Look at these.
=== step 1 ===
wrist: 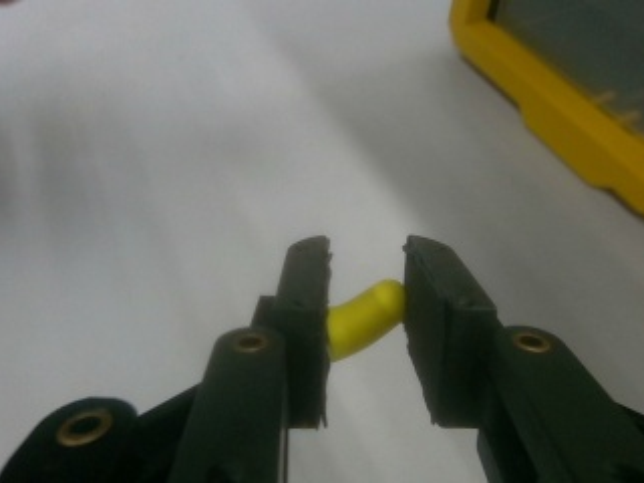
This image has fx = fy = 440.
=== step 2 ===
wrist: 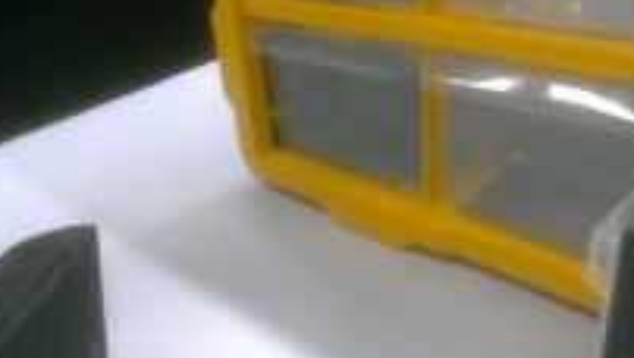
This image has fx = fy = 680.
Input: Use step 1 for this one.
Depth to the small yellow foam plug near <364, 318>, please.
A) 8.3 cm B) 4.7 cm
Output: A) 8.3 cm
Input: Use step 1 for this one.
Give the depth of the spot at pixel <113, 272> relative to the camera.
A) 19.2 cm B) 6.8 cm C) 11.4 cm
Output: A) 19.2 cm
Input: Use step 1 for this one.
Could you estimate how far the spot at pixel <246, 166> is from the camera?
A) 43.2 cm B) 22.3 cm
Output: B) 22.3 cm
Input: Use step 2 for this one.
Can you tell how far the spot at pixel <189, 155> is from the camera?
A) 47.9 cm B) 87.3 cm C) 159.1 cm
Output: A) 47.9 cm
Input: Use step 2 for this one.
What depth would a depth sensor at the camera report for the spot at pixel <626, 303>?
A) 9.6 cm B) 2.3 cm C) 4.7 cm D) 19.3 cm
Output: A) 9.6 cm
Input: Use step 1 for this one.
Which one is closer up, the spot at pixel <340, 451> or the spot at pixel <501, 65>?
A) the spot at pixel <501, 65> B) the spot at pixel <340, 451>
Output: B) the spot at pixel <340, 451>
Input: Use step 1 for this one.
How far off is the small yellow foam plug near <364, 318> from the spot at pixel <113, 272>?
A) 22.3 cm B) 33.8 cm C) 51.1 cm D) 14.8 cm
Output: D) 14.8 cm
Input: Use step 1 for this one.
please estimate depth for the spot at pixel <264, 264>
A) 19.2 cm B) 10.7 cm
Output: A) 19.2 cm
